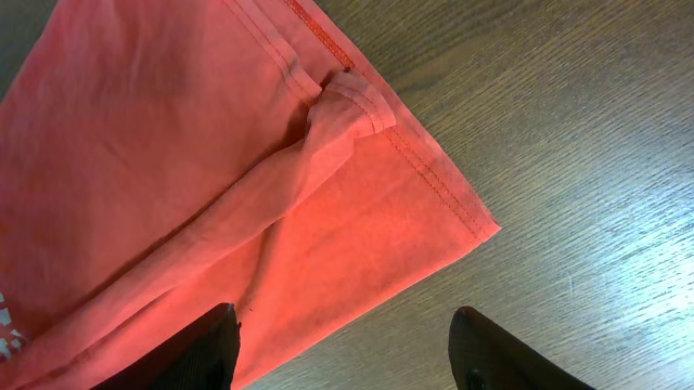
Estimate depth: the spot at x=245, y=301.
260 mm.
how far is the spot at x=245, y=301 from the spot at x=260, y=133 in real life
124 mm.
Let me know the depth of the spot at x=351, y=249.
243 mm.
How much distance separates the camera from the spot at x=504, y=166?
217 mm.
How far apart, point to point, are the spot at x=536, y=326 and the spot at x=504, y=166?
106 mm.
Give me the range from the camera to the spot at x=192, y=267.
258 mm.
